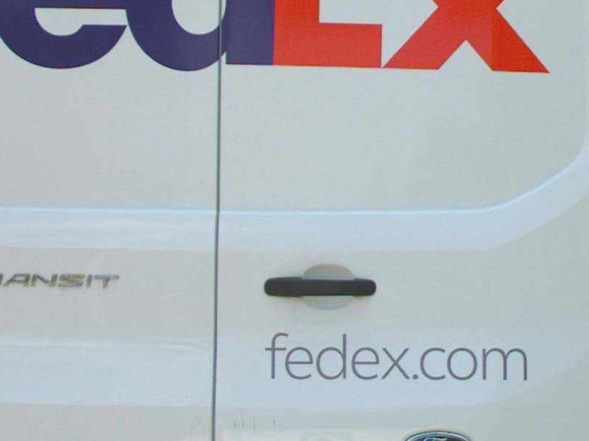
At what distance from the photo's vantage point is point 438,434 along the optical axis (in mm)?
5247

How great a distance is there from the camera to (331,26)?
532 centimetres

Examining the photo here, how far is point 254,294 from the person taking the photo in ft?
17.3

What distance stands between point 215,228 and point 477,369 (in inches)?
24.8

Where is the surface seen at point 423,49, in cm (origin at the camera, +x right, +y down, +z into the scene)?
(28, -36, 535)

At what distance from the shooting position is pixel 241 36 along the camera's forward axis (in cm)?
536

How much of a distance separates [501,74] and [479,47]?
3.2 inches

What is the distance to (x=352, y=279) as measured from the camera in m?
5.30

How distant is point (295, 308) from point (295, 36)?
0.58m

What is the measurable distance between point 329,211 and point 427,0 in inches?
19.6

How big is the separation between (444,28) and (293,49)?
0.33m

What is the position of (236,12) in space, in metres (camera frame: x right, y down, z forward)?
(-0.12, -0.44, 5.36)

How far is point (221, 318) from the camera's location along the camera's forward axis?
5.33 m

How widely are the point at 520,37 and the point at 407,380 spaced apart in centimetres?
77

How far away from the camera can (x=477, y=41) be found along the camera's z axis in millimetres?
5374

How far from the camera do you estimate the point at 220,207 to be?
17.6 feet

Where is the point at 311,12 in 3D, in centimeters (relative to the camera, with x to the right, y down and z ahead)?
(4, -44, 538)

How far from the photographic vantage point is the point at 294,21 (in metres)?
5.36
